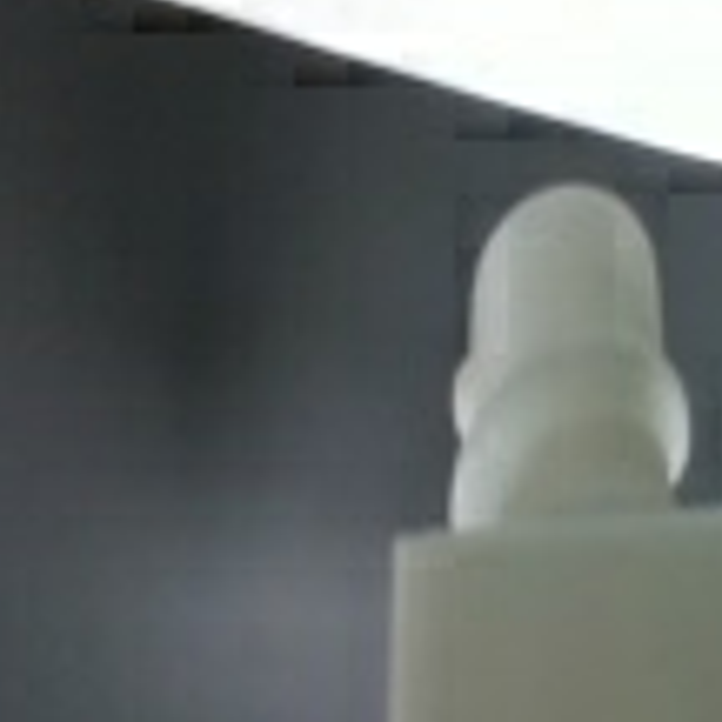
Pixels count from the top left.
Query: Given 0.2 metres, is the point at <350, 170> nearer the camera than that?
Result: No
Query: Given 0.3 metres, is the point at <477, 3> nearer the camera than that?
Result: Yes
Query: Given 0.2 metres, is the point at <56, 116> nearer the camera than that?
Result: No
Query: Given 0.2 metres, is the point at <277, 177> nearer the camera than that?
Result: No
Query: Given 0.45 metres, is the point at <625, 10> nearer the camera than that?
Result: Yes
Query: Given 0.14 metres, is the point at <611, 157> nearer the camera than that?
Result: No
